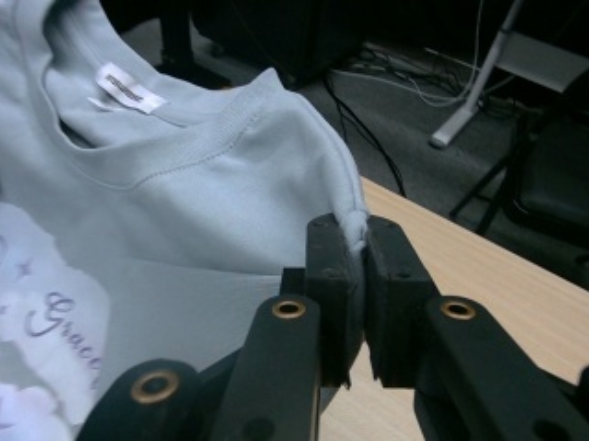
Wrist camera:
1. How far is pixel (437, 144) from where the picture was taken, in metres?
Approx. 1.623 m
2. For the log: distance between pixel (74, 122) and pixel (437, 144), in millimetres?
Approx. 1607 mm
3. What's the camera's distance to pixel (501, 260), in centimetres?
Approx. 36.0 cm
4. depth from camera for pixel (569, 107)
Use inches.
Approx. 30.8 in
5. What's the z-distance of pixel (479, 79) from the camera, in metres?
Approx. 1.724 m
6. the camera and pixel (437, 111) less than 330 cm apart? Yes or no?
Yes
